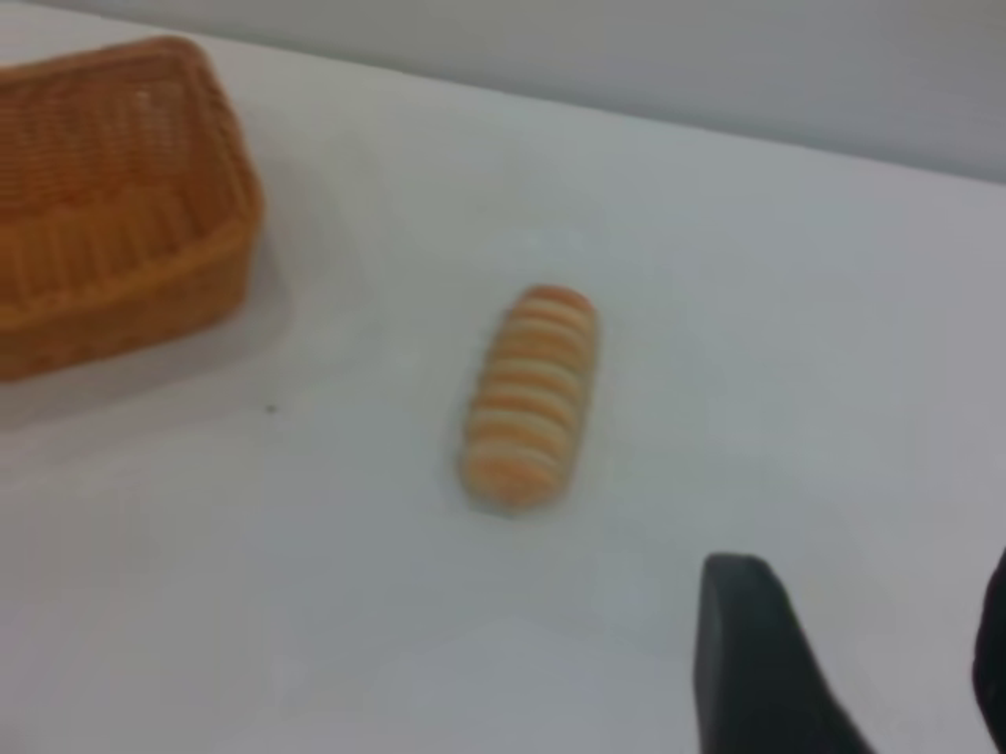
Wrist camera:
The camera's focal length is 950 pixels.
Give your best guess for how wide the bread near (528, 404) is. Probably around 60 mm.
